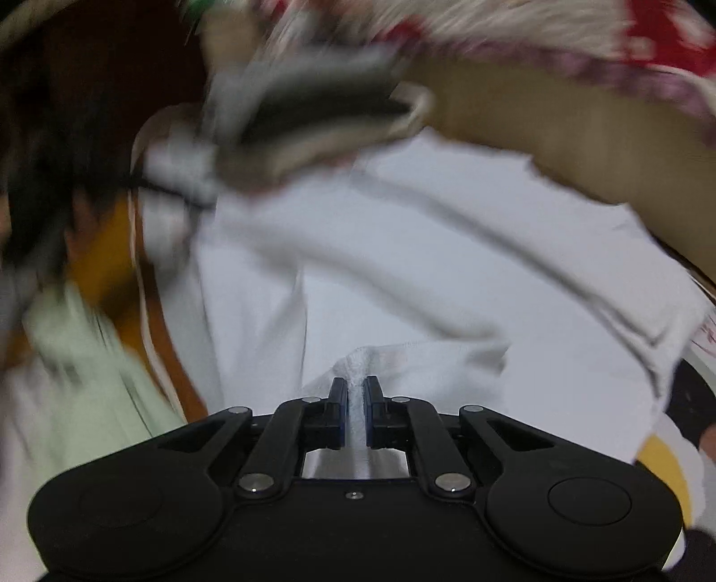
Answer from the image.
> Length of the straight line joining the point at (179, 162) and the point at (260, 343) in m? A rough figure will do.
0.63
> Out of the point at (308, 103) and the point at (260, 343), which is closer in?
point at (260, 343)
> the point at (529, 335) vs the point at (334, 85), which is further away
point at (334, 85)
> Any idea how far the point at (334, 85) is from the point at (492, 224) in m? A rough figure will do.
0.33
